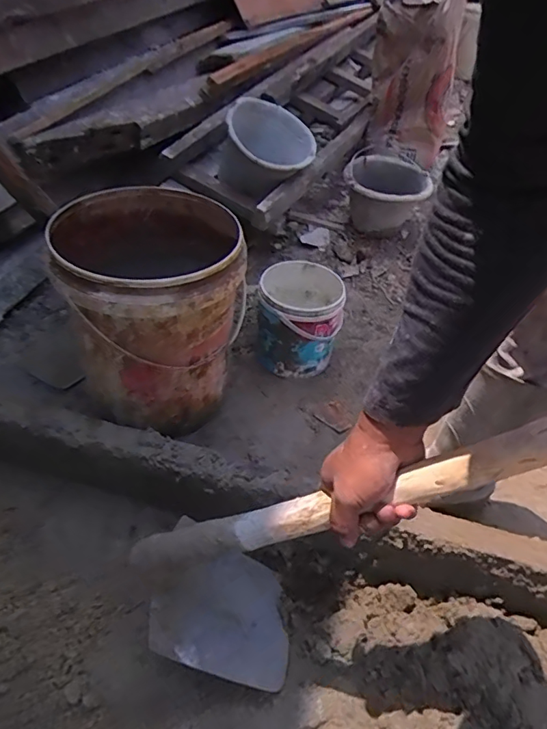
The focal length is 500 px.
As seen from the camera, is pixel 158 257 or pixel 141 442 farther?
pixel 158 257

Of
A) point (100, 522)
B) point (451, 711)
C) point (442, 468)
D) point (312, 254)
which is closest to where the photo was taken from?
point (442, 468)

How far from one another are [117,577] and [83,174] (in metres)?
0.96

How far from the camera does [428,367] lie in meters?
0.39

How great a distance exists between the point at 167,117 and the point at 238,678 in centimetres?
134.9

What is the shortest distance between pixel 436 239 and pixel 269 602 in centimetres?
58.1

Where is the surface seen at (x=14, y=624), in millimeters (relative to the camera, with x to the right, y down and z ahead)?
(-347, 347, 666)

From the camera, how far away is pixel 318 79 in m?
2.04

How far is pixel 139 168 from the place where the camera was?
132.8cm

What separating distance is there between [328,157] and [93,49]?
732 mm

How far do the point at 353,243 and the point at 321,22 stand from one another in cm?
140.4

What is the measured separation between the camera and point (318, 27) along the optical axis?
7.140ft

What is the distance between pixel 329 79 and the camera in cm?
212.8

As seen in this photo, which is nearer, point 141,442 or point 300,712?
point 300,712

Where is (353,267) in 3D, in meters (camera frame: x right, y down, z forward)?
(0.223, -0.271, 1.397)

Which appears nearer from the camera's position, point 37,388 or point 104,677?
point 104,677

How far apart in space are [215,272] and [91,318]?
196 millimetres

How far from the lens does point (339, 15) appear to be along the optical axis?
2399 mm

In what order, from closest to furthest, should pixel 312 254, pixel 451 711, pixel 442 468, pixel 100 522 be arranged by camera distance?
pixel 442 468 → pixel 451 711 → pixel 100 522 → pixel 312 254

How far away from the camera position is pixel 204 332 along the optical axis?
2.621ft

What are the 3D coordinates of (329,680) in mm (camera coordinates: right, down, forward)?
(75, 423, 668)

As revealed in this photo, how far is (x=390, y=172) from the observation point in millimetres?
1528

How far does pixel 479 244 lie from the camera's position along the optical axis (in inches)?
13.41
